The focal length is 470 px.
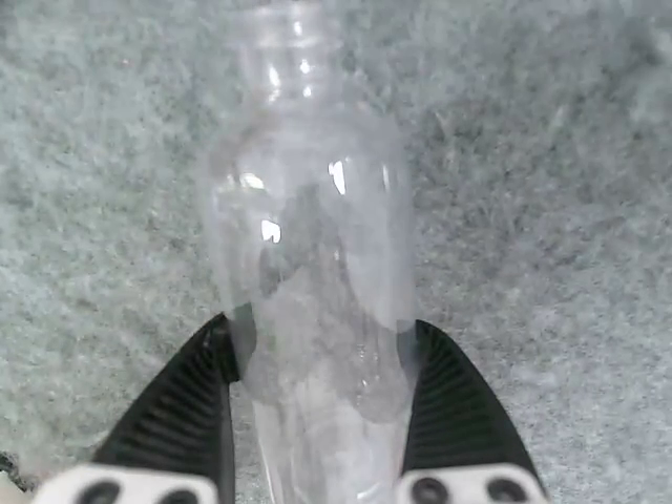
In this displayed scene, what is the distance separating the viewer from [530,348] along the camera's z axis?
0.538ft

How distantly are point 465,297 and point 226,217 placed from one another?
0.265 ft

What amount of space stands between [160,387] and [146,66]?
86 millimetres

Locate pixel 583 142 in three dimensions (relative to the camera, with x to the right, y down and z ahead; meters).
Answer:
(0.065, -0.030, 0.130)

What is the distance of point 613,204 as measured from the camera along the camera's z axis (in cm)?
13.8

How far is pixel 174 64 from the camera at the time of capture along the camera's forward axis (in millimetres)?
129

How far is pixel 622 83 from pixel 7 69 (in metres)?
0.168

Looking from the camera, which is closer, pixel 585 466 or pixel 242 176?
pixel 242 176

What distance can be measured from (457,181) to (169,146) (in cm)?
8.5

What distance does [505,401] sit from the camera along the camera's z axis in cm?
17.6

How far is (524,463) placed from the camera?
80 mm

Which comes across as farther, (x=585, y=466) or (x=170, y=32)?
(x=585, y=466)

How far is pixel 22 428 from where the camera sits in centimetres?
20.0

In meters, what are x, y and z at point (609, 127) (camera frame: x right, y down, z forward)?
(0.071, -0.034, 0.128)

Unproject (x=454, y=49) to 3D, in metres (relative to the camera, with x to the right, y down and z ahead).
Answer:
(0.028, -0.052, 0.122)

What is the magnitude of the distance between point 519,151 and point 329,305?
0.226ft

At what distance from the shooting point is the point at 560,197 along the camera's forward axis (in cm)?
13.8

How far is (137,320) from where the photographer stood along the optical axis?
0.170 m

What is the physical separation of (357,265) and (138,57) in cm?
8.2

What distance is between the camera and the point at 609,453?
18.5cm

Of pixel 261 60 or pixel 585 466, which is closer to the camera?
pixel 261 60
